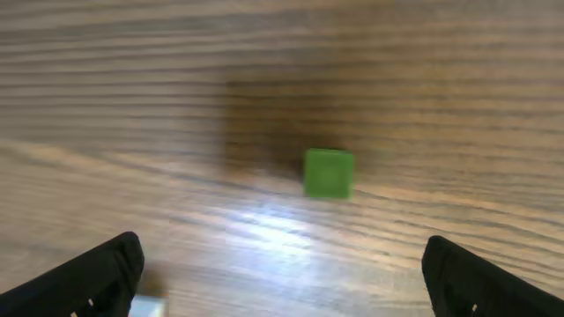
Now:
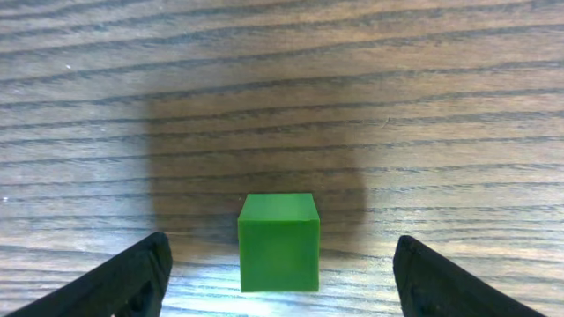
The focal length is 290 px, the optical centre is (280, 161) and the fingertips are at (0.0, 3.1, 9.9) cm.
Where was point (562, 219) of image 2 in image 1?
[512, 184]
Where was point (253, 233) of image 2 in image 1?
[315, 160]
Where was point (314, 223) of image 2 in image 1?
[349, 158]
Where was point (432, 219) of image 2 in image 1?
[423, 175]
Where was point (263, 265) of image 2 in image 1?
[318, 180]
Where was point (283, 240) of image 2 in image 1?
[331, 166]
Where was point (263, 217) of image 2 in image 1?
[320, 152]
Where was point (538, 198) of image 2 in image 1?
[496, 168]
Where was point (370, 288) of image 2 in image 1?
[381, 220]
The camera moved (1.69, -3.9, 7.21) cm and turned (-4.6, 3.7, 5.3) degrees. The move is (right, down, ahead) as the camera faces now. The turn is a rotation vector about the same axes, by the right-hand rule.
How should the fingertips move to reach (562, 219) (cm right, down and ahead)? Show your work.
Same point in image 1: (512, 184)
Lens distortion: small
Without the rotation = (512, 184) rotated by (4.6, -3.7, -5.3) degrees = (483, 141)
Parallax in x = 483 - 562 = -79 px
Pixels from centre = 483 - 280 = 203 px
Depth = (focal length * move right - pixels from centre * move ahead) / parallax = (290 * 1.69 - 203 * 7.21) / (-79) = (490.1 - 1463.63) / (-79) = -973.53 / (-79) = 12.3 cm
Right of the camera = (x - centre x) * depth / focal length = (562 - 280) * 12.3 / 290 = 12.0 cm
Down from the camera = (y - centre y) * depth / focal length = (219 - 161) * 12.3 / 290 = 2.5 cm
From the fingertips = (right, down, depth) - fingertips = (12.0, 2.5, 12.3) - (0.0, 3.1, 9.9) = (12.0, -0.6, 2.4) cm
If I closed now, would that point be between the fingertips? no
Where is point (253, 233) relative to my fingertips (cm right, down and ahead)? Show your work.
Same point in image 1: (315, 160)
Lens distortion: small
Without the rotation = (315, 160) rotated by (4.6, -3.7, -5.3) degrees = (295, 134)
Parallax in y = 134 - 233 = -99 px
Pixels from centre = 134 - 161 = -27 px
Depth = (focal length * move down - pixels from centre * move ahead) / parallax = (290 * (-3.9) - (-27) * 7.21) / (-99) = (-1131 - (-194.67)) / (-99) = -936.33 / (-99) = 9.5 cm
Right of the camera = (x - centre x) * depth / focal length = (253 - 280) * 9.5 / 290 = -0.9 cm
Down from the camera = (y - centre y) * depth / focal length = (233 - 161) * 9.5 / 290 = 2.4 cm
From the fingertips = (right, down, depth) - fingertips = (-0.9, 2.4, 9.5) - (0.0, 3.1, 9.9) = (-0.9, -0.7, -0.4) cm
If I closed now, would that point be between the fingertips? yes
